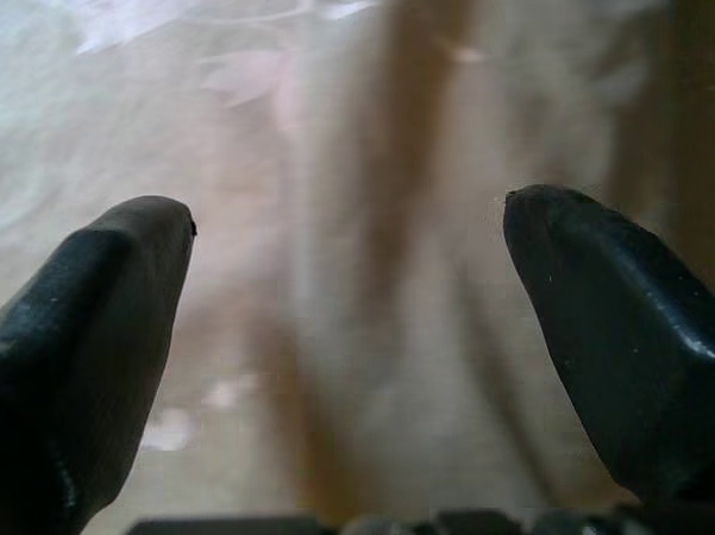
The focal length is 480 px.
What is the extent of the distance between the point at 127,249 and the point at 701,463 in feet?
0.26

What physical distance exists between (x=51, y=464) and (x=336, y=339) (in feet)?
0.22

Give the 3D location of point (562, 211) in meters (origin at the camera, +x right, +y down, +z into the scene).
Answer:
(0.034, -0.009, 0.079)

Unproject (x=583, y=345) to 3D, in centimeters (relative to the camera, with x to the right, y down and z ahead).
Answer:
(3.5, 1.2, 7.5)

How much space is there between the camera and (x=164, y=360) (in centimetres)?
8.8

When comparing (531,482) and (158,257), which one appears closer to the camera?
(158,257)

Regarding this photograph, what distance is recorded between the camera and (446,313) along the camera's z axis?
118mm

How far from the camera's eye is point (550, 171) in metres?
0.13

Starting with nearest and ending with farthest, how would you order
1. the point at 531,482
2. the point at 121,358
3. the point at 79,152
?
the point at 121,358 < the point at 531,482 < the point at 79,152

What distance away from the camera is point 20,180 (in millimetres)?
140

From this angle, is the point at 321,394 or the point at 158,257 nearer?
the point at 158,257

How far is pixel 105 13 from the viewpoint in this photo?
148mm

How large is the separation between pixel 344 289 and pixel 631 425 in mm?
69

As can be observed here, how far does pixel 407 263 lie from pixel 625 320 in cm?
6.2

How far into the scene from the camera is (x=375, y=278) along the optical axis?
0.12 metres

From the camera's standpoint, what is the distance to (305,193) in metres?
0.13

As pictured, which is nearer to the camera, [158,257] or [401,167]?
[158,257]

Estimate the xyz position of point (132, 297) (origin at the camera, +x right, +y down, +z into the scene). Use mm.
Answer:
(-33, 4, 69)

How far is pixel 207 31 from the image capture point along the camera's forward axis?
14.5 centimetres

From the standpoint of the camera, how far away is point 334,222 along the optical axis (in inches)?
4.82

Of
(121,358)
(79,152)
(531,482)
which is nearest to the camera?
(121,358)

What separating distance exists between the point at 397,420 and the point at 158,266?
6.5 centimetres

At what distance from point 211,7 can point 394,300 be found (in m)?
0.11
